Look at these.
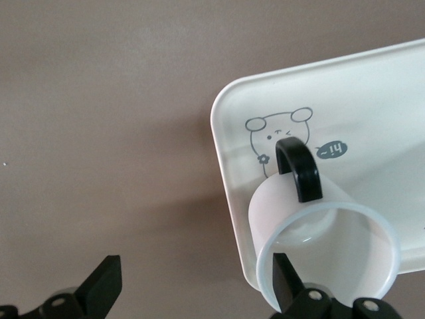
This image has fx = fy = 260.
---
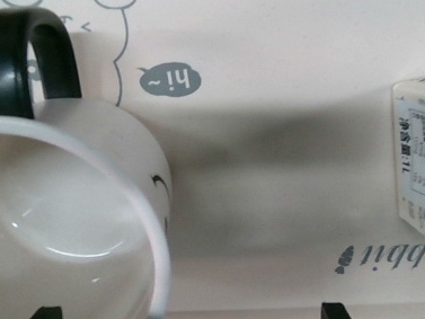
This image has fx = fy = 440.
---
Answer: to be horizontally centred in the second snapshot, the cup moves right.
